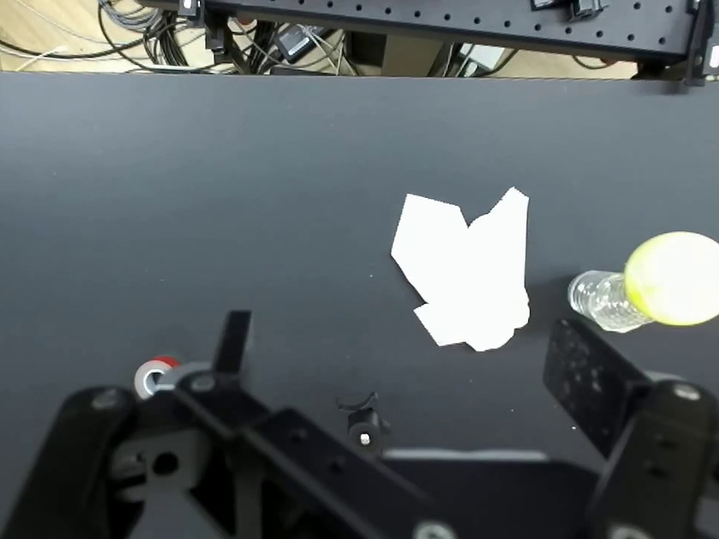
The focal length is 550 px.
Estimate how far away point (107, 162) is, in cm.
62.9
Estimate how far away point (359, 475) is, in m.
0.082
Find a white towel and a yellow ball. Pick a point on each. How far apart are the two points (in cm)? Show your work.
White towel: at (469, 278), depth ≈ 59.7 cm
Yellow ball: at (684, 278), depth ≈ 40.8 cm
Offset in the image plane ≈ 10.2 cm
Depth offset = 59.7 - 40.8 = 18.9 cm
Straight-line distance = √(offset in the image plane² + depth offset²) = √(10.2² + 18.9²) = 21.5 cm
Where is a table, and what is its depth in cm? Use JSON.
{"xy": [117, 209], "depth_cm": 63.3}
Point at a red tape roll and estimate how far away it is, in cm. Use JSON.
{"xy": [144, 377], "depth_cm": 62.5}
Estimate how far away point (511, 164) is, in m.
0.581
